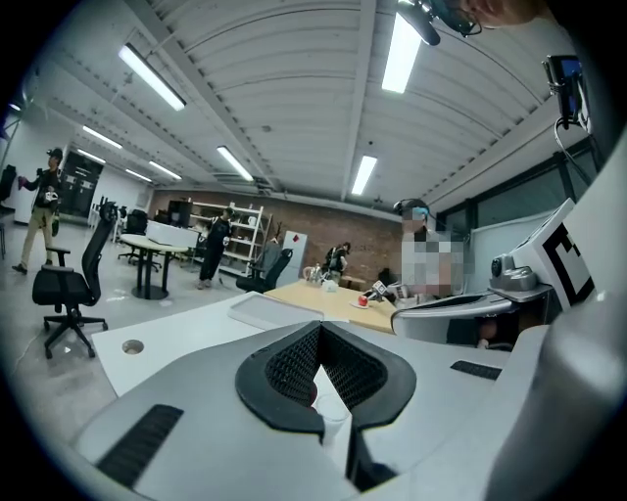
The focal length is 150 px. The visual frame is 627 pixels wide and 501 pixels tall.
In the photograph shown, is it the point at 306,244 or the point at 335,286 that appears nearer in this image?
the point at 335,286

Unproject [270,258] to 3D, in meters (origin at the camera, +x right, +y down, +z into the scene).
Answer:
(-1.147, 0.253, 3.506)

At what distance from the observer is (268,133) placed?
203.6 cm

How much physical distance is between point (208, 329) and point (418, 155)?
286.3cm

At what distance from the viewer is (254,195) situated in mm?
4226

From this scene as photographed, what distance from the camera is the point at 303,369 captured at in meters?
0.080

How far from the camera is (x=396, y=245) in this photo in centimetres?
385.6

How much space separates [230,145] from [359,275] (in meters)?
4.260

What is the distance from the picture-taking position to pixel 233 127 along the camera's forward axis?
5.834 ft

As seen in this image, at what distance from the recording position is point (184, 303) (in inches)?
61.85

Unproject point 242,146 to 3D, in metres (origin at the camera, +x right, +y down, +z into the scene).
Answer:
(-1.339, -1.815, 2.157)

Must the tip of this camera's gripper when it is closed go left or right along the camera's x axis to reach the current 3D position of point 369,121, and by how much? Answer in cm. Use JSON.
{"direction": "right", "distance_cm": 64.7}

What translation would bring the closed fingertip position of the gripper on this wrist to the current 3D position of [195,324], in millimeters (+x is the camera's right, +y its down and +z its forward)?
(-396, 188, 251)

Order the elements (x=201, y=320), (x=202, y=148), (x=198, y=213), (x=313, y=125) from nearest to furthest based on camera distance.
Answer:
(x=201, y=320), (x=313, y=125), (x=202, y=148), (x=198, y=213)

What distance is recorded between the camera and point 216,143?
91.15 inches

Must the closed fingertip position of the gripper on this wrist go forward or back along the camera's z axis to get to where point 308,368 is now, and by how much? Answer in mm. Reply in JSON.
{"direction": "back", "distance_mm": 28}

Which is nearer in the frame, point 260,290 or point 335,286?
point 335,286

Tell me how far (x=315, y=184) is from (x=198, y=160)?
10.491 ft

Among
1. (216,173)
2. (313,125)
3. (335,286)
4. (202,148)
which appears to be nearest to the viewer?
(335,286)

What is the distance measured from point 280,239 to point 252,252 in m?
0.839

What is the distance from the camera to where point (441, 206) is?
2503mm

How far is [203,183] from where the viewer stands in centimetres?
441.1

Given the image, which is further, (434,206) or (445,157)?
(434,206)

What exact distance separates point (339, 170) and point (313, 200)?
114.0cm

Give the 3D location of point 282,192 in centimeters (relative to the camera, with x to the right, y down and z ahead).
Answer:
(-103.9, -165.1, 413.2)

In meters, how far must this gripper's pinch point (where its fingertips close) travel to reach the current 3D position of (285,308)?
0.647

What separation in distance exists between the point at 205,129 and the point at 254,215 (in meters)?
2.372
